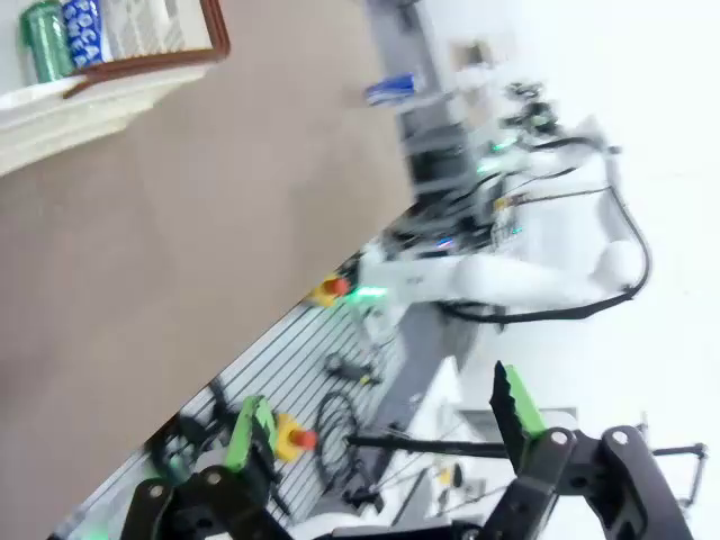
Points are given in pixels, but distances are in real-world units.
Report the point-to-point distance between the spot at pixel column 411, row 135 and the spot at pixel column 591, row 333. -> 251.6 cm
between the spot at pixel column 208, row 138 and the spot at pixel column 633, row 125 which is further from camera -> the spot at pixel column 633, row 125
Measure the spot at pixel column 208, row 197 to the spot at pixel column 633, row 125, straight line. -> 389.9 cm
Is the spot at pixel column 204, row 321 nearer to the point the photo was taken from than the spot at pixel column 411, row 135? Yes or no? -> yes
From where this photo was taken, how far away is the spot at pixel column 29, row 410? -> 29.3 cm
